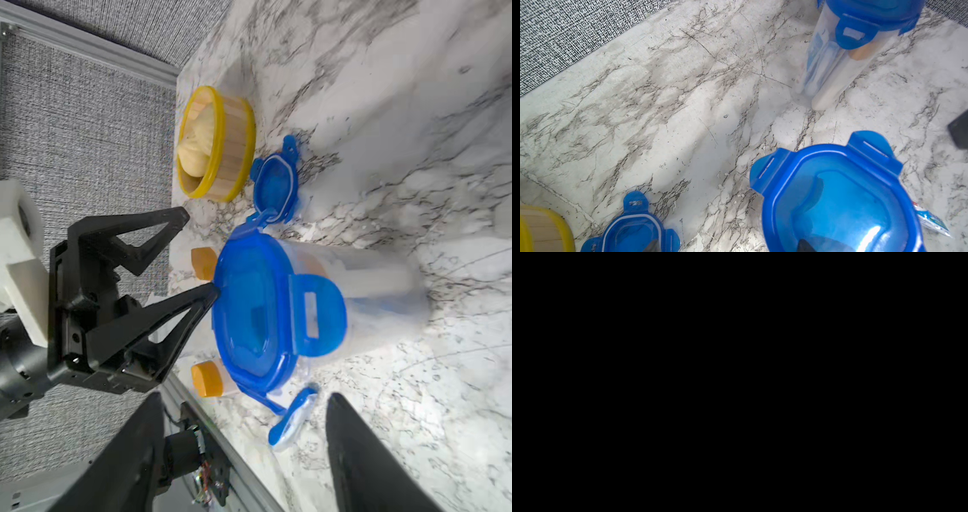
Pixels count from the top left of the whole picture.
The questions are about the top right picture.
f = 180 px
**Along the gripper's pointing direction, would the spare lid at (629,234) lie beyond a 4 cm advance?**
Yes.

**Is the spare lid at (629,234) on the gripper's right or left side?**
Left.

